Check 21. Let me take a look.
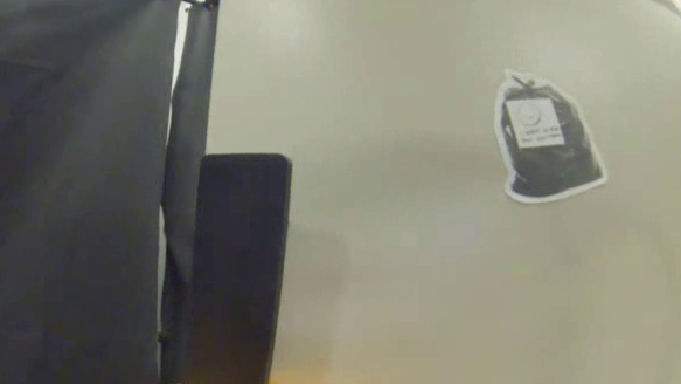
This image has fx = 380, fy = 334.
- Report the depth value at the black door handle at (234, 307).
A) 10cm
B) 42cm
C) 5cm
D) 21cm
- A
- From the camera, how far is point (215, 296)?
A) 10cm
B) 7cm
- A
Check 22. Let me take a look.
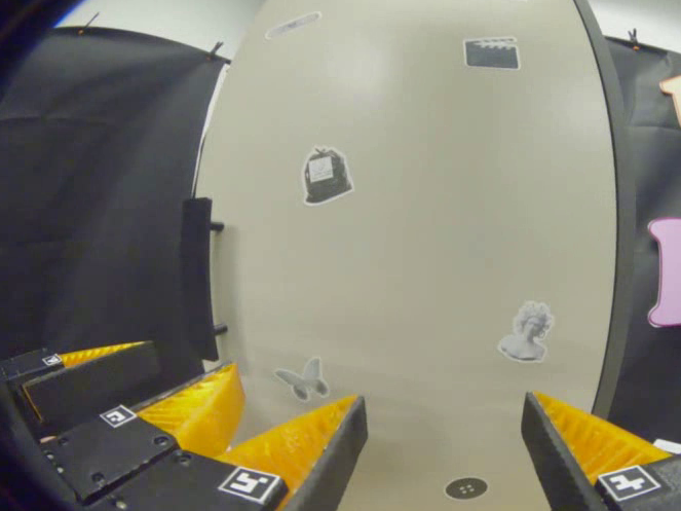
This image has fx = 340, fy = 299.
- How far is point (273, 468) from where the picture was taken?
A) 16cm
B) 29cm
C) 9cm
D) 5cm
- C
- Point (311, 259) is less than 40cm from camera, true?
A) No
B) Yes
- B
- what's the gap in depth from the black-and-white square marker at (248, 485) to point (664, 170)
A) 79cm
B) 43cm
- B
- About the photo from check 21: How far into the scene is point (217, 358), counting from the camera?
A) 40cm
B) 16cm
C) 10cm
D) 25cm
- C
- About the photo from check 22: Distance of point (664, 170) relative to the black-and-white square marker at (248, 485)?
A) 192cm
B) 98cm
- B
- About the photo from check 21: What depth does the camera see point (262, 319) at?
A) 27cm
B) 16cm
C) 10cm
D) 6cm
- C
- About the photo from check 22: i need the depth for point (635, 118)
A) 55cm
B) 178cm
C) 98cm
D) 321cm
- A
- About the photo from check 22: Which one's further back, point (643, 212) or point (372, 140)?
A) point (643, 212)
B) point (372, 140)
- A
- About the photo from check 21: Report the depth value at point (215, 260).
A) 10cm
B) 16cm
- A
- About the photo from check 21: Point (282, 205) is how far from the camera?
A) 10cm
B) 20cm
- A
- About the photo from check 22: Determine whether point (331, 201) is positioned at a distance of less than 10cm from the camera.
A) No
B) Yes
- A
